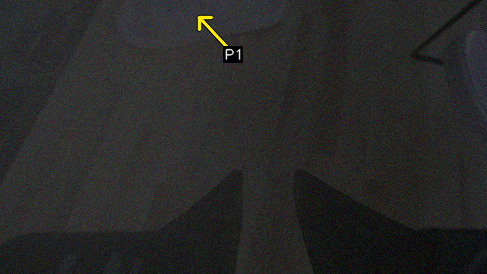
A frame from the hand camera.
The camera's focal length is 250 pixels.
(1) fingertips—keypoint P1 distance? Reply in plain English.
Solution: Around 0.299m to keypoint P1.
